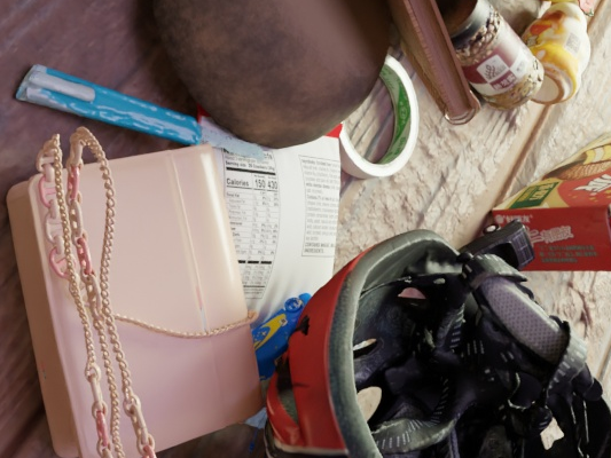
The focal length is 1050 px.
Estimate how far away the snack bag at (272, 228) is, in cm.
66.4
